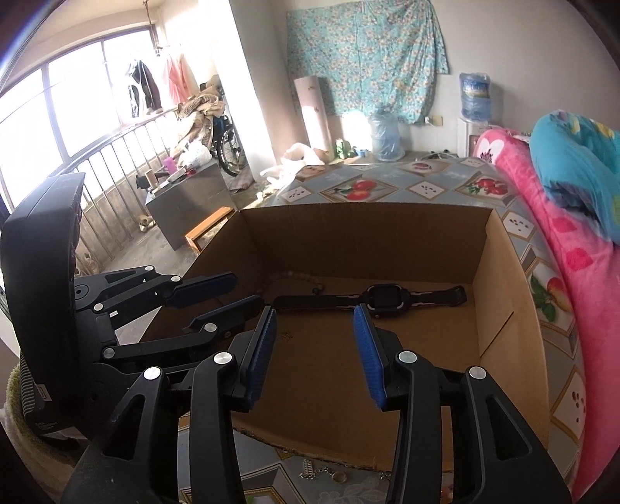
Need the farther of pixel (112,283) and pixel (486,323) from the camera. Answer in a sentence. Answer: Pixel (486,323) is more distant.
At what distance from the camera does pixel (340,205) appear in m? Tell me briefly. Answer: 0.221 meters from the camera.
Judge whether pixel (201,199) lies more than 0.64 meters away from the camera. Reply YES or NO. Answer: YES
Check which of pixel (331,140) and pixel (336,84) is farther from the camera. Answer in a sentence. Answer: Pixel (331,140) is further away.
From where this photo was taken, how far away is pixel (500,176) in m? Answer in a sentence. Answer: Pixel (500,176) sits about 0.367 meters away.
